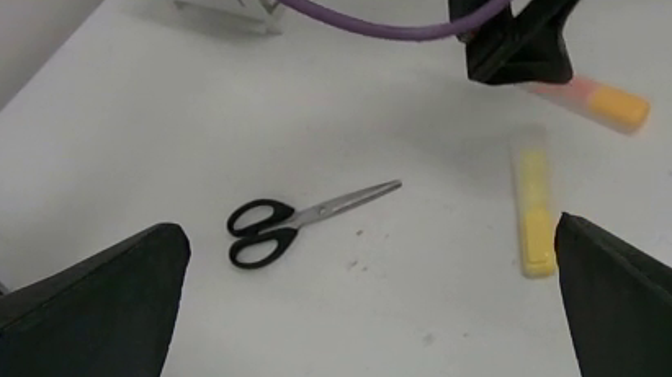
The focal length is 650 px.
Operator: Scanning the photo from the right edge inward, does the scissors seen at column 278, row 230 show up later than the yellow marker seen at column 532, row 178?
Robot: yes
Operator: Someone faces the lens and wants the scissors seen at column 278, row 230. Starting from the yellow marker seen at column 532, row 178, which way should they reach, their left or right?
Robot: right
